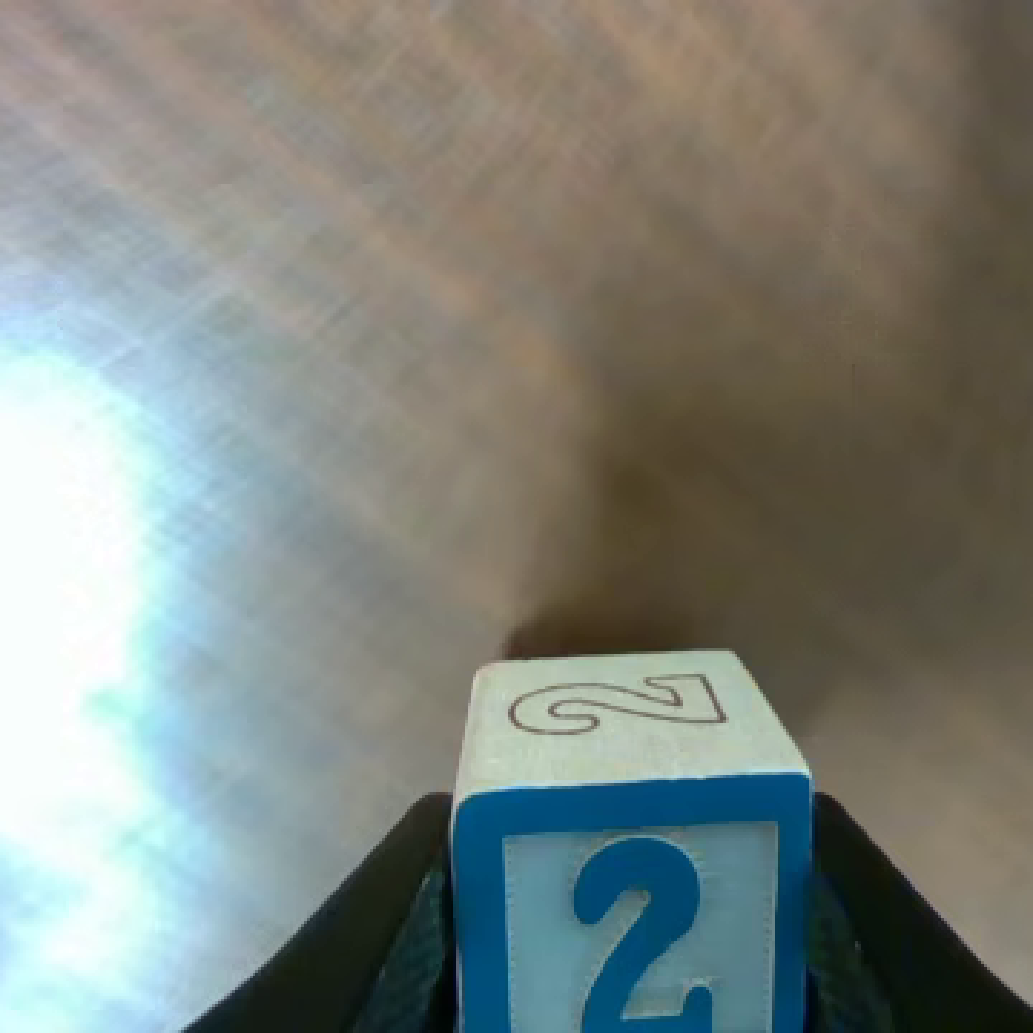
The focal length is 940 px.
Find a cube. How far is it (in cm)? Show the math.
Location: (629, 833)
Edge pixels: (451, 842), (810, 842)
Size in pixels = 810 − 451 = 359 px
Actual size ≈ 3.0 cm
Distance = focal length × actual size ÷ size in pixels = 940 × 3.0 ÷ 359 = 7.9 cm
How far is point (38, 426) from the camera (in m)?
0.096
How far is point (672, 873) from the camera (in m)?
0.077
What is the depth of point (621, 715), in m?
0.089
